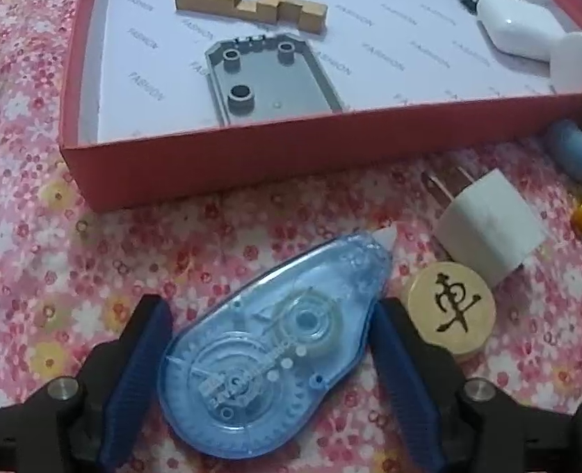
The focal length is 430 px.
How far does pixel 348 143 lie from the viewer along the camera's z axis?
0.133 meters

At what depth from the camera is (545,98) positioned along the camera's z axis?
0.135 metres

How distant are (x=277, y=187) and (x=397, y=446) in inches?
3.58

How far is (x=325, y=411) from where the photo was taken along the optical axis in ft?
0.365

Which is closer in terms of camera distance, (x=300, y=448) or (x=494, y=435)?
(x=494, y=435)

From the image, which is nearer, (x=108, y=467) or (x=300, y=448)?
(x=108, y=467)

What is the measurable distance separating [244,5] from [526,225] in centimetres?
15.8

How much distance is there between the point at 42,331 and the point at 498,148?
182 millimetres

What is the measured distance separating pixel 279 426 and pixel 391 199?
0.084m

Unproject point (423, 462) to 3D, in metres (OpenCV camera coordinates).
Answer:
(0.027, 0.046, 0.074)

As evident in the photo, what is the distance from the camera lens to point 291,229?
137 millimetres

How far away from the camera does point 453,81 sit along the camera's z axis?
17.8 centimetres

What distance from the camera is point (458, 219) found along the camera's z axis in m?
0.121

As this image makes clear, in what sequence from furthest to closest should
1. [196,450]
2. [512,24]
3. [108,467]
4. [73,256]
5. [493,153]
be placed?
1. [512,24]
2. [493,153]
3. [73,256]
4. [196,450]
5. [108,467]

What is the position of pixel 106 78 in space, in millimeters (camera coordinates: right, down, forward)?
(-79, -67, 162)

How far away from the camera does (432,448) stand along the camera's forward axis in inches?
2.83

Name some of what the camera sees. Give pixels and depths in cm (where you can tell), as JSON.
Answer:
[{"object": "wooden block", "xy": [252, 7], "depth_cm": 18.2}, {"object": "grey plate", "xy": [269, 76], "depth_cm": 16.2}, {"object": "white charger plug", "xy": [491, 226], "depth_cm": 11.6}, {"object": "clear blue correction tape dispenser", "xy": [265, 355]}, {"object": "open red box", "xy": [217, 167], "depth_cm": 12.7}]

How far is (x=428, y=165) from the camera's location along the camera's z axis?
0.153 metres
